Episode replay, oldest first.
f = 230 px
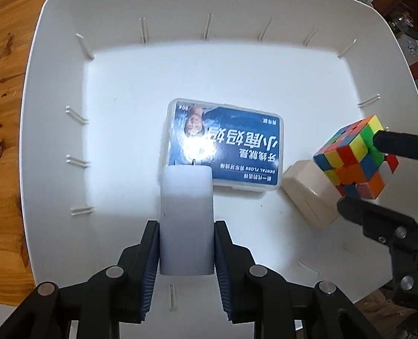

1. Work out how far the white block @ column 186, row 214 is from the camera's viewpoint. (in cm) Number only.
10.3
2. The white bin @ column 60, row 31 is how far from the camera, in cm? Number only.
11.9
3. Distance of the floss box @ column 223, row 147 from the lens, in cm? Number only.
15.5
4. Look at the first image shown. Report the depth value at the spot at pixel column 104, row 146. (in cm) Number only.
17.2
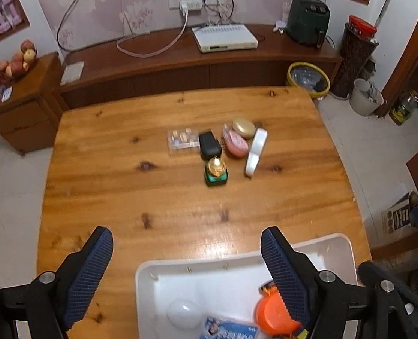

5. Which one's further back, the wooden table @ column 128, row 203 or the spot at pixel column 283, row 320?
wooden table @ column 128, row 203
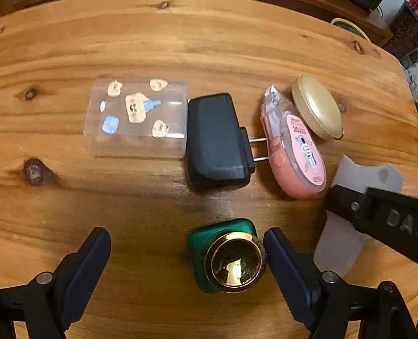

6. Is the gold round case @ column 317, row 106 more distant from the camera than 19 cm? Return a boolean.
false
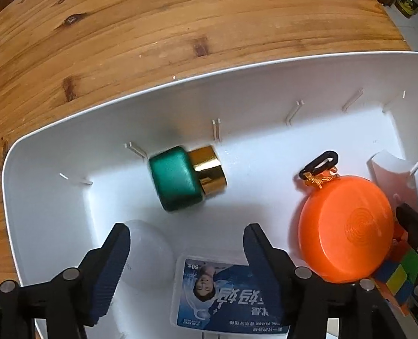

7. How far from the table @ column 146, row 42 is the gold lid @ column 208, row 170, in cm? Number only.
14.4
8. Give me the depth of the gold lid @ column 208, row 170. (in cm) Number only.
13.9
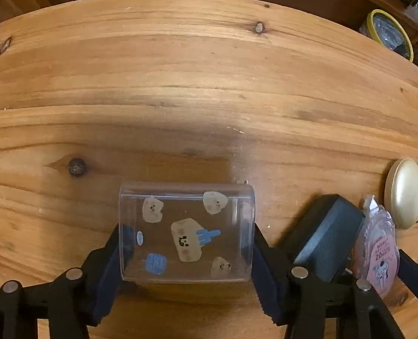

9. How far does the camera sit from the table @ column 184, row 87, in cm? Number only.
12.5
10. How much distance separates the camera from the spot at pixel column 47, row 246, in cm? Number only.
11.1
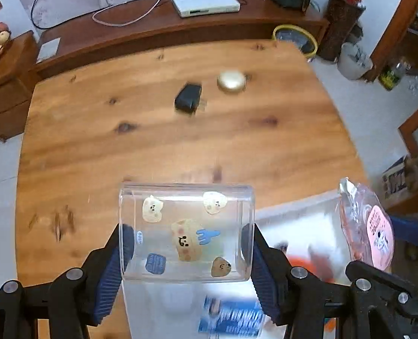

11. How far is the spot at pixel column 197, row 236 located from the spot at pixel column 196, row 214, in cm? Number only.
1.0
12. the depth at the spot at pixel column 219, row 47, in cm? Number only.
46.3
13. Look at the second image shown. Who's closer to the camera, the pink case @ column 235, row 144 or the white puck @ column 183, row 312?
white puck
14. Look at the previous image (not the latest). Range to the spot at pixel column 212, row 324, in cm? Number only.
11.9
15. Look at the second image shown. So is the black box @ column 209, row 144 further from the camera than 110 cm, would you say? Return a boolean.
false
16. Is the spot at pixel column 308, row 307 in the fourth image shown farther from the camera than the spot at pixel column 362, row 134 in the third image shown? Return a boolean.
false
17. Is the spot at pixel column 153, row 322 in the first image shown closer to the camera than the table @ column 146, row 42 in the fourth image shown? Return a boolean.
true
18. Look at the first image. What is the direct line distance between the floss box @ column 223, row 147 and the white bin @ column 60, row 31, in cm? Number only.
14.9
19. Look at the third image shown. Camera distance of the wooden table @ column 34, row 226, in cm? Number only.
12.1
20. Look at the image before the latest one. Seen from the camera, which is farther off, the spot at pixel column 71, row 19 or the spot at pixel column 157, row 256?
spot at pixel column 71, row 19
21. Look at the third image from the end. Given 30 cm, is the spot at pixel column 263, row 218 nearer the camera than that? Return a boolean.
true
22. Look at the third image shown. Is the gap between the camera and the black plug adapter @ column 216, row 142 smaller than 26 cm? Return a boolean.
true
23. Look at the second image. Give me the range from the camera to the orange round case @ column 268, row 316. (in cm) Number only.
27.5
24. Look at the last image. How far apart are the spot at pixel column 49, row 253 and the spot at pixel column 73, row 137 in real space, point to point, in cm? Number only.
20.7
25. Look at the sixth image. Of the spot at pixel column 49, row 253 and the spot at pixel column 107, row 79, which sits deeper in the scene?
spot at pixel column 107, row 79
